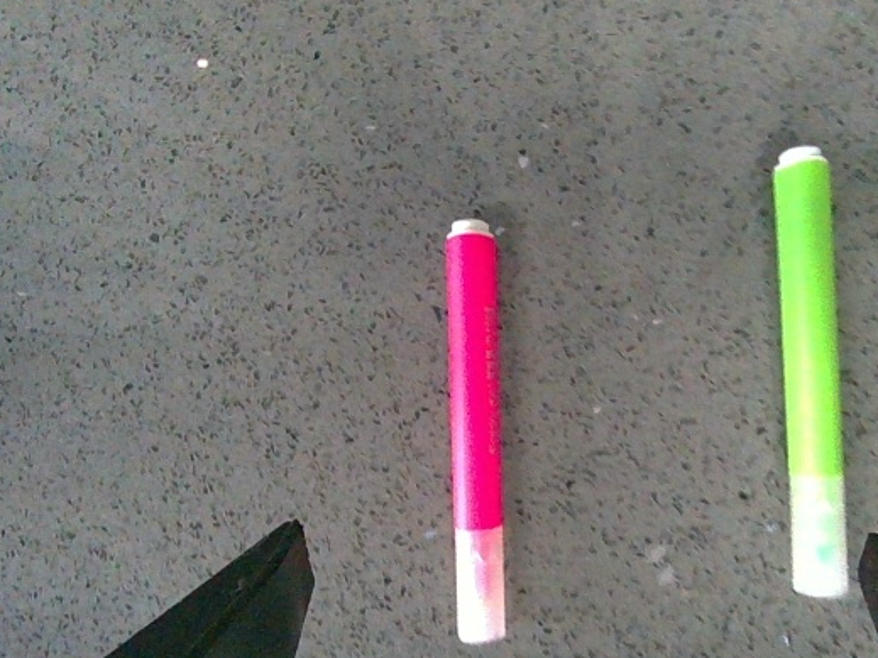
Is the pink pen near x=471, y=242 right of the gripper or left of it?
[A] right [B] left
[B] left
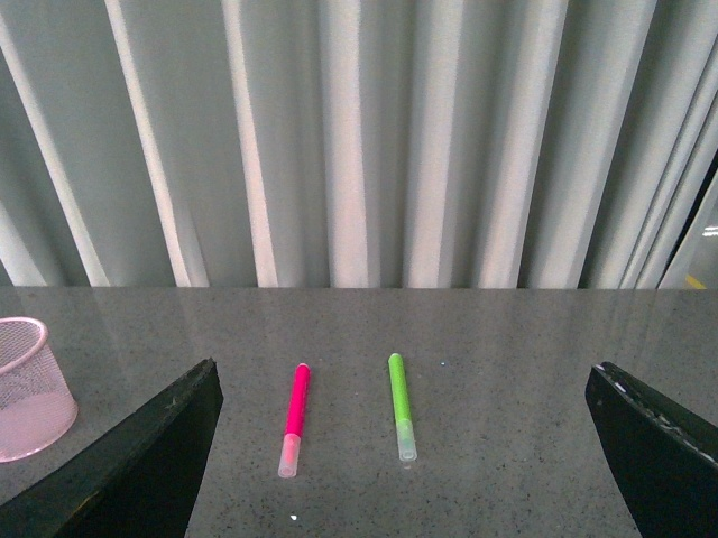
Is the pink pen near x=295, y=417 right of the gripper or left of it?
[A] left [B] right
[A] left
